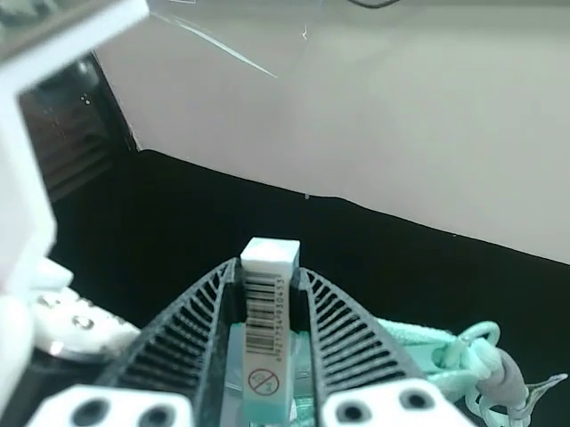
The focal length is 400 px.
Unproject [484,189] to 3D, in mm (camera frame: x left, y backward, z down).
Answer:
(-183, -389, -24)

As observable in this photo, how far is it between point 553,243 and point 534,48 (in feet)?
0.653

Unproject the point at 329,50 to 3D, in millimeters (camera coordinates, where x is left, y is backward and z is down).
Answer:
(-33, -376, -153)

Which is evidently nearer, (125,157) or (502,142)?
(502,142)

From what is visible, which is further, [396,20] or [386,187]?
[386,187]

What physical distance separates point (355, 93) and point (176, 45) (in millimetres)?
242

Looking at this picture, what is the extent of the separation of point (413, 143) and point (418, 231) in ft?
0.335

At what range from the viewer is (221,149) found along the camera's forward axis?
59.0cm

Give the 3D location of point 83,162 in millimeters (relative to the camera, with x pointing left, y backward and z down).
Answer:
(339, -649, -83)

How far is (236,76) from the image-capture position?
47.2 cm

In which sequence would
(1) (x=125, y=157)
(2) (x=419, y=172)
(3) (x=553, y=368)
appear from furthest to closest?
(1) (x=125, y=157) → (2) (x=419, y=172) → (3) (x=553, y=368)

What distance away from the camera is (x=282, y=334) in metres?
0.134

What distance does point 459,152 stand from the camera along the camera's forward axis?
376mm

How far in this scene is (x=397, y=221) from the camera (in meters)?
0.461

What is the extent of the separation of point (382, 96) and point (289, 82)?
0.350ft

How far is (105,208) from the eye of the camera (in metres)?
0.556

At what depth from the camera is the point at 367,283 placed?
0.400 metres

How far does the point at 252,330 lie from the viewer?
0.134 metres

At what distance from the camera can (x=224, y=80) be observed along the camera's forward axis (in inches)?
19.19

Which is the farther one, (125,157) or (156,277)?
(125,157)

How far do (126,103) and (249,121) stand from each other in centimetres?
25.0

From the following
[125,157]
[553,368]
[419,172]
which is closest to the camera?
[553,368]

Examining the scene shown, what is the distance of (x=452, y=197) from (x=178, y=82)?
37.7 centimetres
